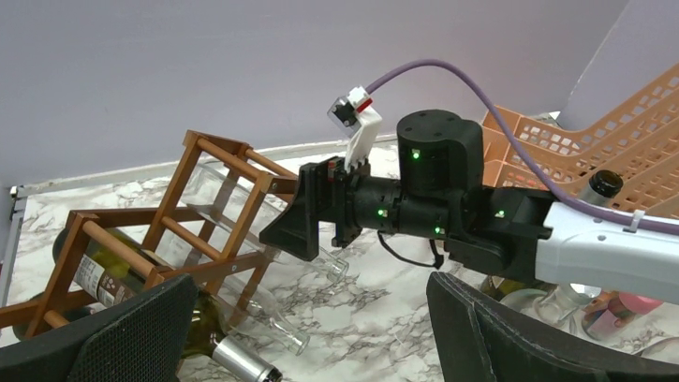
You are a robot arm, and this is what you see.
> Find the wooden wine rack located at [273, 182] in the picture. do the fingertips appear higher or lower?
In the picture, the fingertips appear lower than the wooden wine rack located at [273, 182].
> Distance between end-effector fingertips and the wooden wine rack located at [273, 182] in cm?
About 30.7 centimetres from the wooden wine rack.
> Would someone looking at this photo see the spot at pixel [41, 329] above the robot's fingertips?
No.
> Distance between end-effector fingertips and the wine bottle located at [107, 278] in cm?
About 34.5 centimetres from the wine bottle located at [107, 278].
